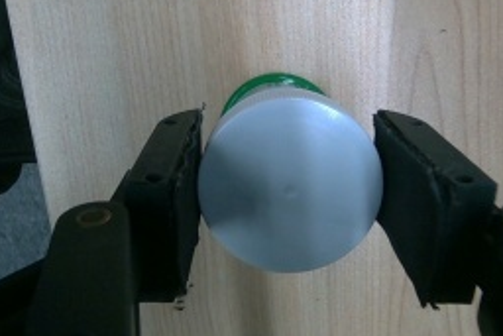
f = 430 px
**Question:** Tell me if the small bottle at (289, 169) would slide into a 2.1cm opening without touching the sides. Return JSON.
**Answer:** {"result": false}

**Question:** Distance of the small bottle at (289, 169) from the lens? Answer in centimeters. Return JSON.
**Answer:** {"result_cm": 9}

